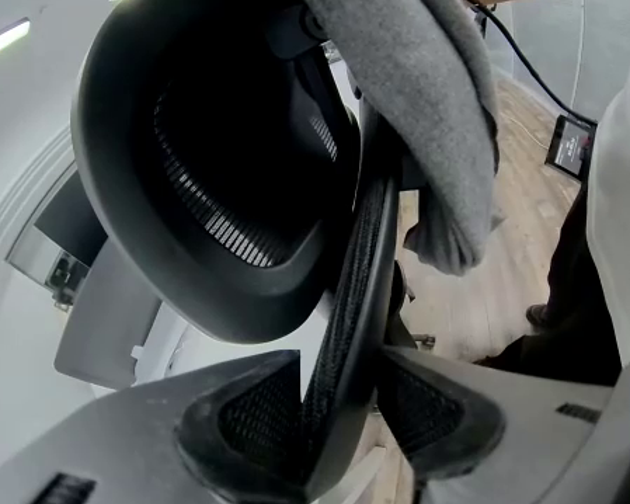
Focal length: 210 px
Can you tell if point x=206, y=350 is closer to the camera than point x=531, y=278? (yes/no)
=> yes
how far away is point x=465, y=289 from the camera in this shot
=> approx. 38.5 inches
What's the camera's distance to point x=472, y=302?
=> approx. 36.7 inches
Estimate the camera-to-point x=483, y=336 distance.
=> approx. 32.7 inches
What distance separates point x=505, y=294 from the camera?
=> approx. 33.9 inches
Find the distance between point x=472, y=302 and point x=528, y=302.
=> approx. 12.6 inches
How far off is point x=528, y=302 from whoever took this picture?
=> approx. 30.7 inches
